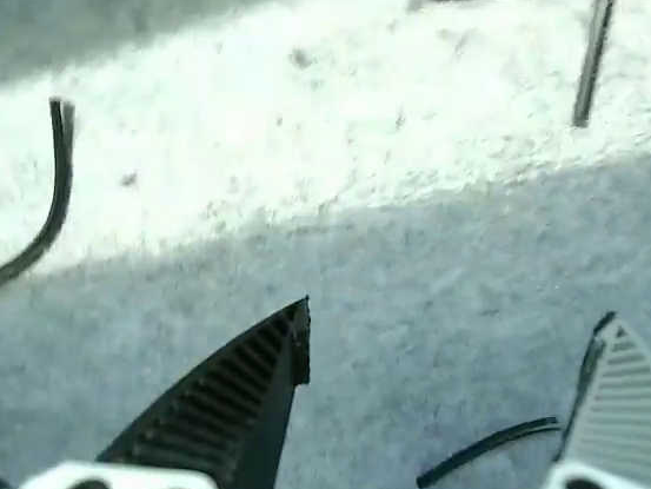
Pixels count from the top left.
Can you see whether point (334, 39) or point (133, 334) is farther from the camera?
point (133, 334)
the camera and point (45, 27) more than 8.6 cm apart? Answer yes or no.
Yes.
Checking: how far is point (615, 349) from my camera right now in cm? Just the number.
10.4
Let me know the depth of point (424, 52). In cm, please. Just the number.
18.6
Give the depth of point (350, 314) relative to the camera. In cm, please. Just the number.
21.3
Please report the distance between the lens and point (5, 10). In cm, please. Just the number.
19.7
